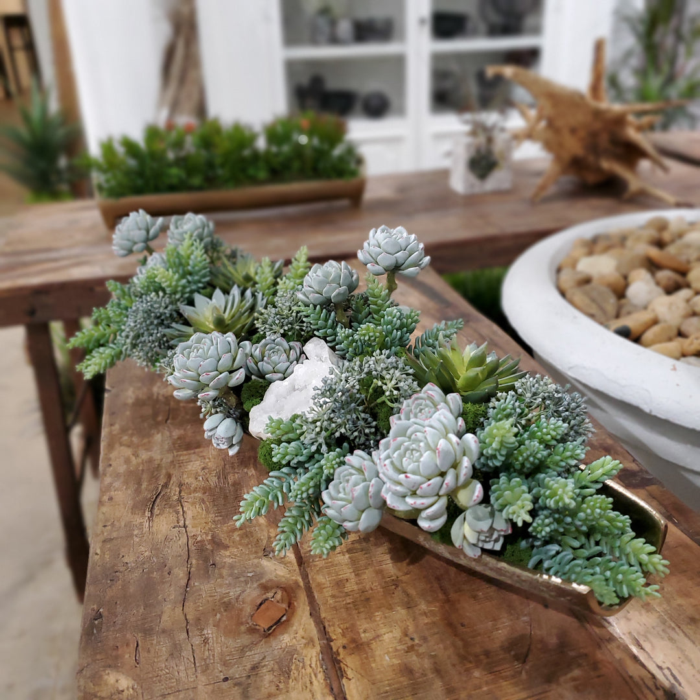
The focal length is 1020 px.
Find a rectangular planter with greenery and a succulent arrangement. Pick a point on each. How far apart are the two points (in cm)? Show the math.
Rectangular planter with greenery: at (227, 168), depth ≈ 163.5 cm
Succulent arrangement: at (369, 404), depth ≈ 79.7 cm
Difference in the image plane ≈ 39.4 cm
Depth difference = 163.5 - 79.7 = 83.8 cm
Total distance = sqrt(difference in the image plane^2 + depth difference^2) = sqrt(39.4^2 + 83.8^2) = 92.6 cm
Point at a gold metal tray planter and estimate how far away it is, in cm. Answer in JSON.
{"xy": [533, 577], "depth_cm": 70.8}
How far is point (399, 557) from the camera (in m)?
0.808
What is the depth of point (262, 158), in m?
1.668
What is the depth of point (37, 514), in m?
2.103
